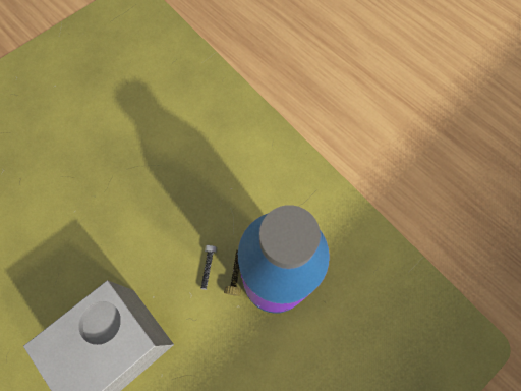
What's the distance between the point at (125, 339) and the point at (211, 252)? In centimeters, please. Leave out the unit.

10.7

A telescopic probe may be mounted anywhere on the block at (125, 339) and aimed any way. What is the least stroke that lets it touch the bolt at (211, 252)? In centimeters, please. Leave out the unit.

4.5

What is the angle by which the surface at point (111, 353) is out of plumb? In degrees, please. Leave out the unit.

90

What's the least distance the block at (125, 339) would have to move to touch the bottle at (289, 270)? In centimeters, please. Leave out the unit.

7.3

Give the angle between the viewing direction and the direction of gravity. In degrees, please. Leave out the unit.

19

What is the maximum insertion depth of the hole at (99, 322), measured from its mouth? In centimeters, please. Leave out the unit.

0.8

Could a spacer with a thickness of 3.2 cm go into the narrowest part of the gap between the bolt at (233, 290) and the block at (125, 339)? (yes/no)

Yes.

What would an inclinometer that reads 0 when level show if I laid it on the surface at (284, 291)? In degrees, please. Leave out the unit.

66

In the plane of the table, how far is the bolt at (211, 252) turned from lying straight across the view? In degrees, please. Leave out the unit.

82

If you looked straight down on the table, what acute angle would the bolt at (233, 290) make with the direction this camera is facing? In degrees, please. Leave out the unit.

7

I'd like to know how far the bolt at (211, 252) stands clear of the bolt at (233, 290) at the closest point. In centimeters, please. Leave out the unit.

1.5

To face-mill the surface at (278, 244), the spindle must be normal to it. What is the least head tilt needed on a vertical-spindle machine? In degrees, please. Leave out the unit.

0

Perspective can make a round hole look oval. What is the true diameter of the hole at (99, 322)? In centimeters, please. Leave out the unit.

2.9

